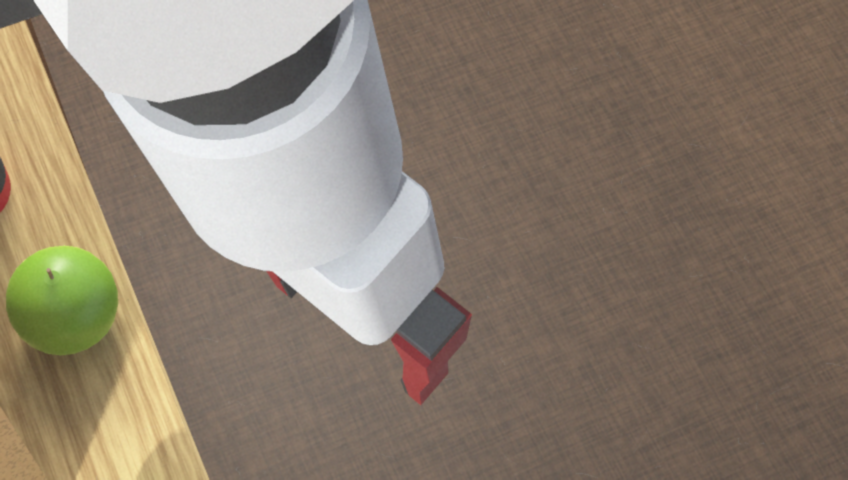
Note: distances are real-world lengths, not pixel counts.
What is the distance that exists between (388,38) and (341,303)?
5.369 feet

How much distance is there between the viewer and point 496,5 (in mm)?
2028

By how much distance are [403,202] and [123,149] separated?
157.8 centimetres

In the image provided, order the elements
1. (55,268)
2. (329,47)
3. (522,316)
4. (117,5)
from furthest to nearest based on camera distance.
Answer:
1. (522,316)
2. (55,268)
3. (329,47)
4. (117,5)

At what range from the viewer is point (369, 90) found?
0.32 meters

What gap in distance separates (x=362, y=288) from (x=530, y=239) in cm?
148.7

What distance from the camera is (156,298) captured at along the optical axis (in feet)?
5.93

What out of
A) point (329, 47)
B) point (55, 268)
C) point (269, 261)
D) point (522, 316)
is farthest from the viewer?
point (522, 316)

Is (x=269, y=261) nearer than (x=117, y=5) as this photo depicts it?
No

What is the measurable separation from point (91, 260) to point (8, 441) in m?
0.16

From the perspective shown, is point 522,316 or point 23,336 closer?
point 23,336

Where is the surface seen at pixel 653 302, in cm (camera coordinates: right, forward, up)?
(28.6, 181.5, -7.8)

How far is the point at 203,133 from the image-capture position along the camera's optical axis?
305 millimetres

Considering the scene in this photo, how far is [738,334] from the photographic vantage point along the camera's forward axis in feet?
5.89

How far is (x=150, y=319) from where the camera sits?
1.79 metres

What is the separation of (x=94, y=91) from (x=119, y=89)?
1761 millimetres

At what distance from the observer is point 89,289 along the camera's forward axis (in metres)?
0.88

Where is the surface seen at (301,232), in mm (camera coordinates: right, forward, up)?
(-30, 351, 2)

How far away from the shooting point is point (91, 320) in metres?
0.88

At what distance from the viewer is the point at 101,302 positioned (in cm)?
88.2

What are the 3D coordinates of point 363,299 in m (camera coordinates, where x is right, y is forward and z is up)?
(-0.016, 0.383, -0.016)

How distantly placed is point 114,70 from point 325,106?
7.6 centimetres

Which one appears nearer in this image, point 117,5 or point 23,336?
point 117,5
